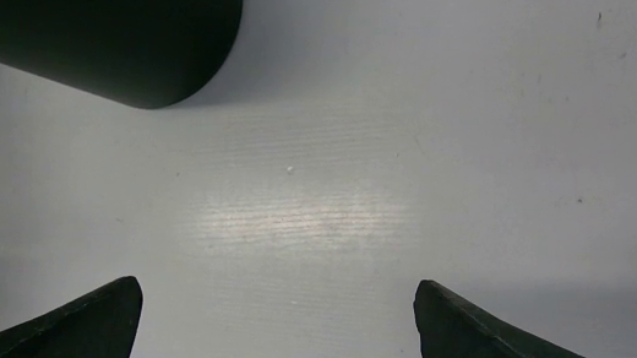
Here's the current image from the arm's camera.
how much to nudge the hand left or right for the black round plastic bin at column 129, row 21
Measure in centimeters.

10.3 cm to the left

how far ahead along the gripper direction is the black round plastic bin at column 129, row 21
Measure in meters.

approximately 0.222 m

